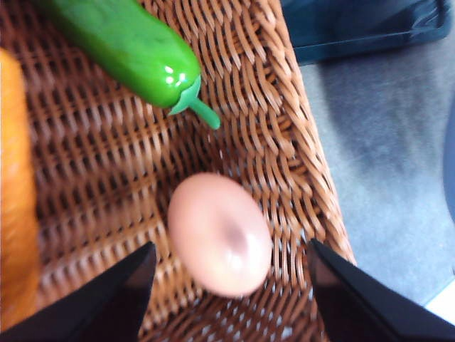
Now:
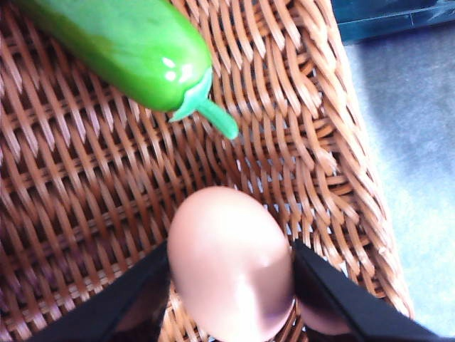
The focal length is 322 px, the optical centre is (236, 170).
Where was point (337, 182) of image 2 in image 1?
[295, 164]
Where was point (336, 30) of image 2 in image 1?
[291, 50]
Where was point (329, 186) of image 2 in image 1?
[290, 168]
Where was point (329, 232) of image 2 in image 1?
[291, 205]
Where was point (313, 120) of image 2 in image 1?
[277, 116]
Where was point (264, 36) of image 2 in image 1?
[239, 54]
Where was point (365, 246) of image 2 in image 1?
[317, 214]
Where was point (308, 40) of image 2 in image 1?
[271, 57]
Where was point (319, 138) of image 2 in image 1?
[281, 130]
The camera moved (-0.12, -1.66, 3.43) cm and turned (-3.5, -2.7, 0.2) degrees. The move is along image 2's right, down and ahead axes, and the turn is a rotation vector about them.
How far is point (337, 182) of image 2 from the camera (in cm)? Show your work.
In image 1: (295, 164)
Lens distortion: small
Without the rotation = (295, 164) rotated by (3.5, 2.7, -0.2) degrees = (311, 144)
Shift in y = 144 − 182 = -38 px
Pixels from centre = 144 − 170 = -26 px
Depth = (focal length × move down − pixels from centre × move ahead) / shift = (322 × (-1.66) − (-26) × 3.43) / (-38) = (-534.52 − (-89.18)) / (-38) = -445.34 / (-38) = 11.7 cm
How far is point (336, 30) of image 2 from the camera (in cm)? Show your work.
In image 1: (291, 50)
Lens distortion: small
Without the rotation = (291, 50) rotated by (3.5, 2.7, -0.2) degrees = (308, 26)
Shift in x = 308 − 336 = -28 px
Pixels from centre = 308 − 236 = 72 px
Depth = (focal length × move right − pixels from centre × move ahead) / shift = (322 × (-0.12) − 72 × 3.43) / (-28) = (-38.64 − 246.96) / (-28) = -285.6 / (-28) = 10.2 cm
